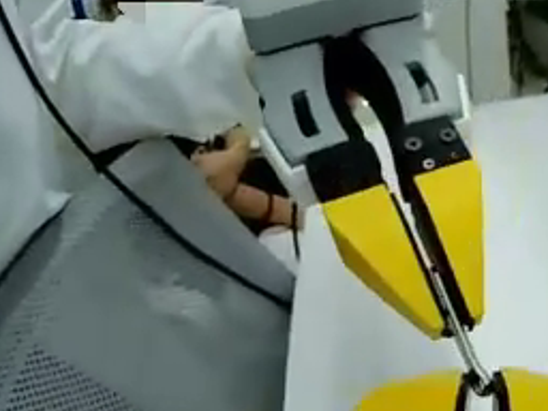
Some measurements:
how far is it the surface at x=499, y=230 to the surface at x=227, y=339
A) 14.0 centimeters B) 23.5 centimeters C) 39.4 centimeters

B)

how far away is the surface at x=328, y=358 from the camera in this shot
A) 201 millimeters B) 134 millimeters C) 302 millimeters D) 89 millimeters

C)

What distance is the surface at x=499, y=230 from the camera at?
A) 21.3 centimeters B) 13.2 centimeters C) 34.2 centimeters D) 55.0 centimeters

C)

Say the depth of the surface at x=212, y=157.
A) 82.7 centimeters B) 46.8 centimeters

A)

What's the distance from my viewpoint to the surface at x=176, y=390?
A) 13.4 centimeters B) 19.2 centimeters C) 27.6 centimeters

C)

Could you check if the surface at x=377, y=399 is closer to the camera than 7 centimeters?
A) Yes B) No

B)

